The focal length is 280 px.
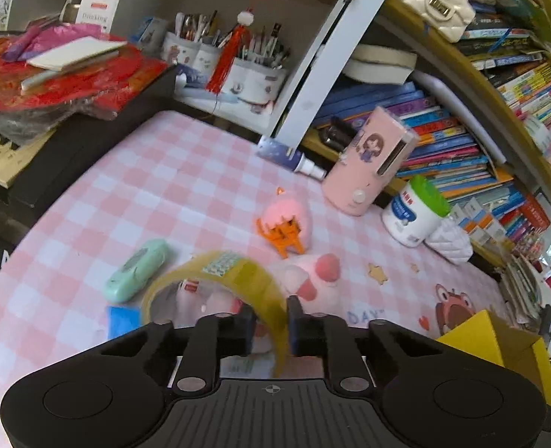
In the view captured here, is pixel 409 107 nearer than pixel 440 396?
No

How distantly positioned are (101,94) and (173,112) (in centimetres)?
16.3

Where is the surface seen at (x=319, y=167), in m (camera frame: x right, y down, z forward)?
(0.072, -0.093, 0.448)

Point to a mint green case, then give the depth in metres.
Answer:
(137, 265), 0.193 metres

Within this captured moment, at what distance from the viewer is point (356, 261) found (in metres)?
0.36

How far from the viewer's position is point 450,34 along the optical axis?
29.9 cm

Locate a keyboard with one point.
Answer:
(30,153)

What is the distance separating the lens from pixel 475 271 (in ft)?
1.86

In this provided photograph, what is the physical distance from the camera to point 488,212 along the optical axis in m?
0.54

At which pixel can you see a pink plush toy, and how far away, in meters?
(310, 276), 0.192 meters

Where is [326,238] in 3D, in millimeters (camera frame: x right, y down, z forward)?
(67, 18, 363)

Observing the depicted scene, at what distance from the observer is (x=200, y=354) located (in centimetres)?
7.1

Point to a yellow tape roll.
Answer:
(236, 273)

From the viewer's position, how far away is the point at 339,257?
1.140 ft

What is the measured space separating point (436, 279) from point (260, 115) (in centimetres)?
47.2

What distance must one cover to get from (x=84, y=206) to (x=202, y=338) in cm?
22.8

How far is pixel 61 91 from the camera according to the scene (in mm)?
236

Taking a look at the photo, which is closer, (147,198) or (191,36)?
(147,198)

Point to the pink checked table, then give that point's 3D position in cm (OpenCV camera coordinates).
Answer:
(154, 187), at (-13.4, -4.2, 28.8)

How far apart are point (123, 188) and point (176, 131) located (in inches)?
6.04

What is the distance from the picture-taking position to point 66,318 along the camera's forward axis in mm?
156

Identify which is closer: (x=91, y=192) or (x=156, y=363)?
(x=156, y=363)
